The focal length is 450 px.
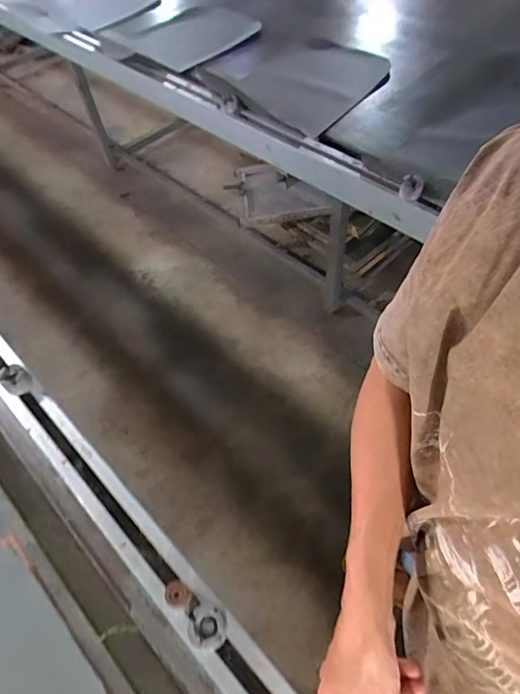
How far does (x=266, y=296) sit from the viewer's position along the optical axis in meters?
1.599

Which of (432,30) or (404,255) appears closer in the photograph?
(432,30)

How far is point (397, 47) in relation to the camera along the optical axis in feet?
3.815

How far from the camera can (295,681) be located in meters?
1.028

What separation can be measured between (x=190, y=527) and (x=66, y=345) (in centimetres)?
82.2

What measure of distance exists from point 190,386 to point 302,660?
0.816m

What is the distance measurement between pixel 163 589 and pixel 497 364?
42.1 cm

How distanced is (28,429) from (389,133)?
0.891 m

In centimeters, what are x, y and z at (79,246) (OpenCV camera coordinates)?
(-71.2, -39.8, 177.2)

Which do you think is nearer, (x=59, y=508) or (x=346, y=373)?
(x=59, y=508)

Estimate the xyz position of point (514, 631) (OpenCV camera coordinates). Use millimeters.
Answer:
(153, 171, 270)

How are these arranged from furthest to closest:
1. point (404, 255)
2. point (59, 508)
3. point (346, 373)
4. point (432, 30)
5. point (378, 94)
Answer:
point (404, 255), point (346, 373), point (432, 30), point (378, 94), point (59, 508)

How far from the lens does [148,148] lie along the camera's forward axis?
2.094 metres

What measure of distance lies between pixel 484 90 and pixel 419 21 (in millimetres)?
322

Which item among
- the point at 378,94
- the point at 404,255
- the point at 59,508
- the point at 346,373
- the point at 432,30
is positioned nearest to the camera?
the point at 59,508

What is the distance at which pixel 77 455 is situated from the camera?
597mm

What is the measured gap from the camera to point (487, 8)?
1.132 m

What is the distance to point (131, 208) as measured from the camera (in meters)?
1.929

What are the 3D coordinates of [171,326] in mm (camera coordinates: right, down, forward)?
(-320, -75, 1614)

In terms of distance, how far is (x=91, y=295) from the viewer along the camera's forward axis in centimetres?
172.6

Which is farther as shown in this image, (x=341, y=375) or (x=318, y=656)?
(x=341, y=375)

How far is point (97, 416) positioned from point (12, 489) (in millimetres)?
310

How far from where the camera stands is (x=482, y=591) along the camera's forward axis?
0.301 m
